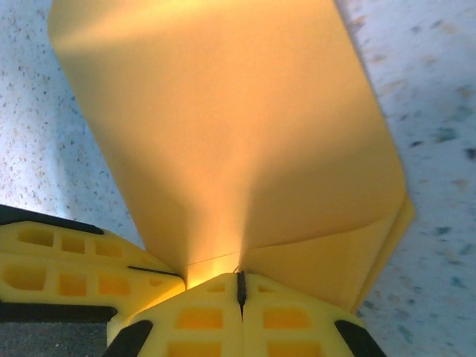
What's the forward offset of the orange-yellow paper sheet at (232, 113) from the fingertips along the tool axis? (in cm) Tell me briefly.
Still 1.3 centimetres.
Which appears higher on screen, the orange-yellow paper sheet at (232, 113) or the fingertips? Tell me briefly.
In the frame, the orange-yellow paper sheet at (232, 113) appears higher than the fingertips.
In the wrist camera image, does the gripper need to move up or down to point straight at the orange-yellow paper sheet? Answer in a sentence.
Shift up, then it points at the orange-yellow paper sheet.
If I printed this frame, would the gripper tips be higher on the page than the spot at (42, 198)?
No.
